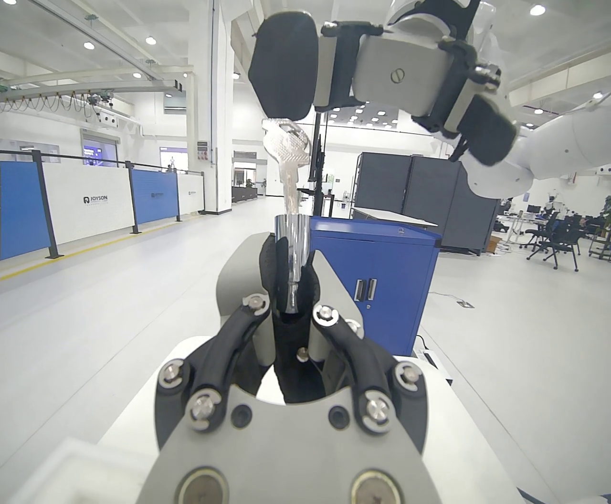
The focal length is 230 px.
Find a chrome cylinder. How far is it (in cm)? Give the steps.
Position in the image: (291, 230)
Edge pixels: (292, 214), (292, 313)
Size in pixels = 313 − 214 = 99 px
Actual size ≈ 4.9 cm
Distance from the camera = focal length × actual size ÷ size in pixels = 230 × 4.9 ÷ 99 = 11.4 cm
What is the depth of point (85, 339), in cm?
130.8
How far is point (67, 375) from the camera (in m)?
1.04
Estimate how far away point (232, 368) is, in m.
0.07
